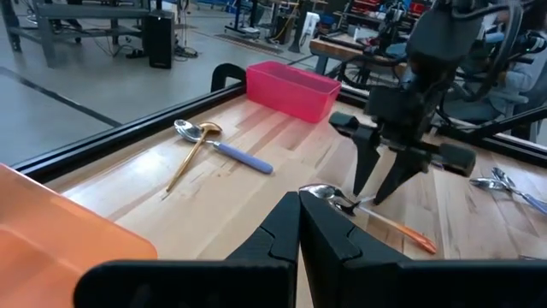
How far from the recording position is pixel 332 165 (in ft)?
1.41

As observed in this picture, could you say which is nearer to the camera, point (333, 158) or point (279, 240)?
point (279, 240)

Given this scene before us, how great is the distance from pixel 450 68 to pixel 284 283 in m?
0.33

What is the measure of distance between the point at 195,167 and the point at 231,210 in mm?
91

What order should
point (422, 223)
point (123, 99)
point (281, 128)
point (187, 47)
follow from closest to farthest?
point (422, 223) < point (281, 128) < point (123, 99) < point (187, 47)

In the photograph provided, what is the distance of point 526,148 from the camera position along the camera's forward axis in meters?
0.62

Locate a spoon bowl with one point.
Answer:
(323, 193)

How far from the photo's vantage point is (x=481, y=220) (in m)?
0.38

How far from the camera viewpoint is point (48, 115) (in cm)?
207.5

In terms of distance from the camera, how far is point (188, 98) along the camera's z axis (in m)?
2.81

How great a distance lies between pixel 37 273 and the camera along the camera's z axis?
20.8 centimetres

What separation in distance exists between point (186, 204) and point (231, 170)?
8.4cm

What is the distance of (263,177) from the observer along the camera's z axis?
1.208 ft

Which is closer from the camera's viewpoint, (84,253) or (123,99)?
(84,253)

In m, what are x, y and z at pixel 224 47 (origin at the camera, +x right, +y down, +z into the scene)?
(-0.905, -1.928, 4.887)

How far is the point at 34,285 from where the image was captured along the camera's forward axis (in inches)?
7.89

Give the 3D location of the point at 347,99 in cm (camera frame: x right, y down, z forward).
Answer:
(18.6, -14.7, 71.5)

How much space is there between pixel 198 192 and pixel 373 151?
233mm
